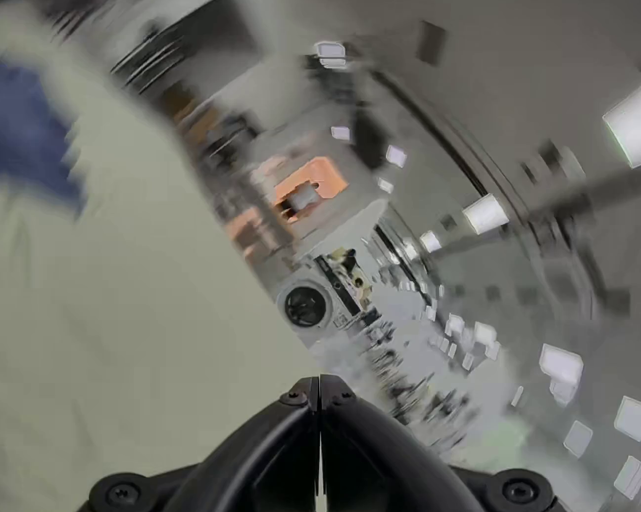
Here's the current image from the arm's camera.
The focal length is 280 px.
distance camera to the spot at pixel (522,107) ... 3.850 meters
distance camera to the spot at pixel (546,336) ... 5.909 meters
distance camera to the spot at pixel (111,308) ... 0.358 meters
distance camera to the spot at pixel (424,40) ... 4.743 meters
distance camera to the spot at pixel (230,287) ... 0.868 meters
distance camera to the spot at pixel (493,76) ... 3.964 meters
